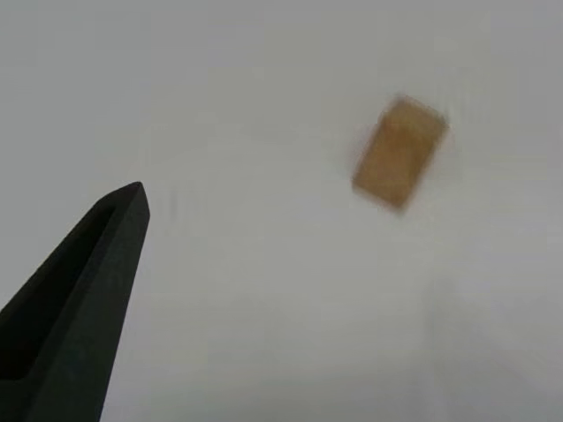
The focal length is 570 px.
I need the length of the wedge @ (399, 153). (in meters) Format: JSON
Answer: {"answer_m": 0.047}
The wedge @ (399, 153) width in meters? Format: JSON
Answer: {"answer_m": 0.026}
